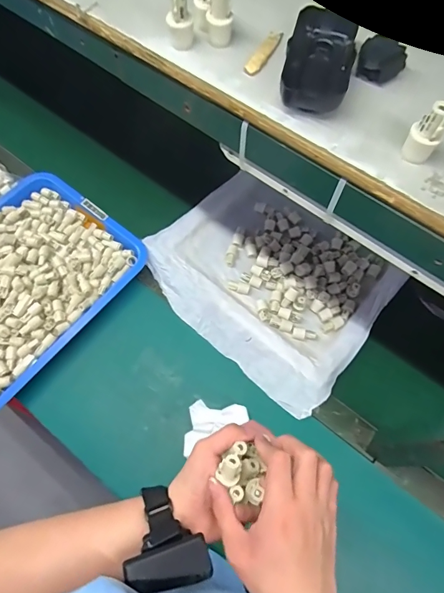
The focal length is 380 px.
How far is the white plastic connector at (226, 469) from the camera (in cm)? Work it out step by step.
Edges: (228, 454), (228, 488)
Physical span ≈ 3.2 cm
Span in pixels = 488 - 454 = 34 px
Depth = focal length · physical span / span in pixels = 380 · 3.2 / 34 = 35.8 cm
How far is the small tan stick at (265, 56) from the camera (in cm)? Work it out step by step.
Edges: (281, 32), (248, 75)
Physical span ≈ 4.9 cm
Span in pixels = √((281 - 248)² + (75 - 32)²) = 54 px
Depth = focal length · physical span / span in pixels = 380 · 4.9 / 54 = 34.5 cm
